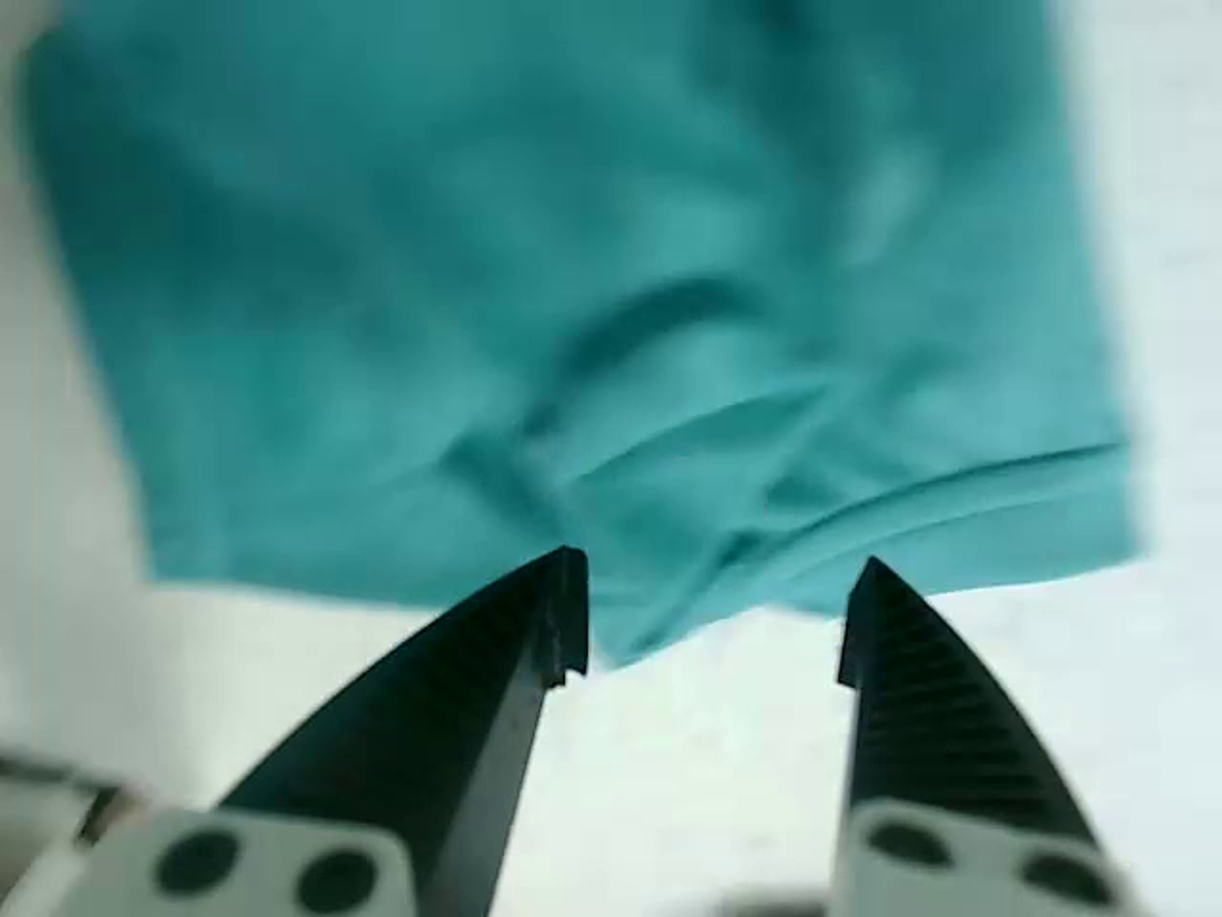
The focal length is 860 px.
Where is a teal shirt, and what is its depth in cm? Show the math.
Location: (575, 251)
Endpoints: (86, 332), (1104, 332)
Size in the image = 1104 − 86 = 1018 px
Physical size ≈ 19.9 cm
Depth = focal length × physical size / size in the image = 860 × 19.9 / 1018 = 16.8 cm
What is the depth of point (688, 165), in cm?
14.5
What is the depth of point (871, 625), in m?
0.113
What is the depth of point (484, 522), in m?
0.188
